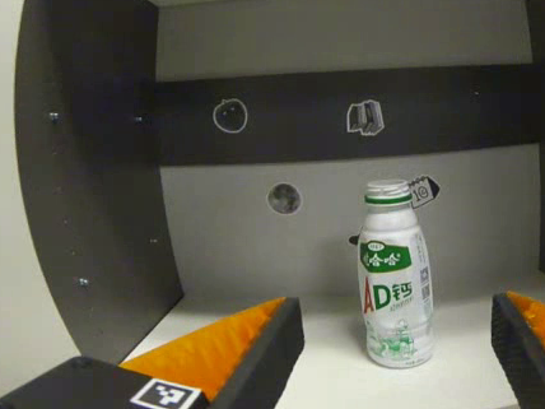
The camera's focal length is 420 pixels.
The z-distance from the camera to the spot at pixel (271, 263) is 52.6 cm.
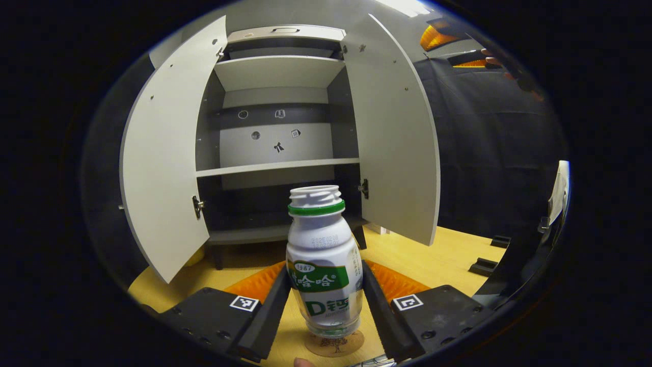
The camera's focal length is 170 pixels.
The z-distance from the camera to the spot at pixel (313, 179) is 69.2 cm.
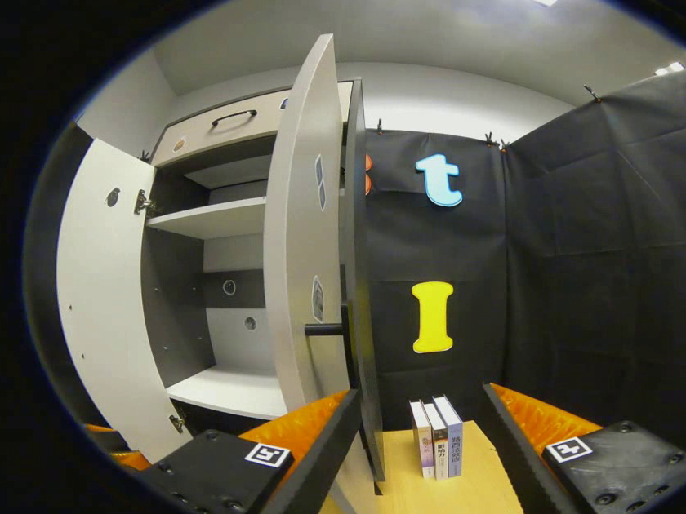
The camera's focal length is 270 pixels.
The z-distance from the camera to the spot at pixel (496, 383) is 83.5 cm.
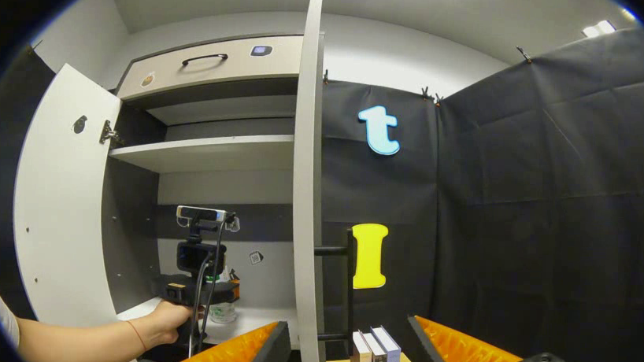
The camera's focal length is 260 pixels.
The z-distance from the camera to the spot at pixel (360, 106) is 115.6 cm.
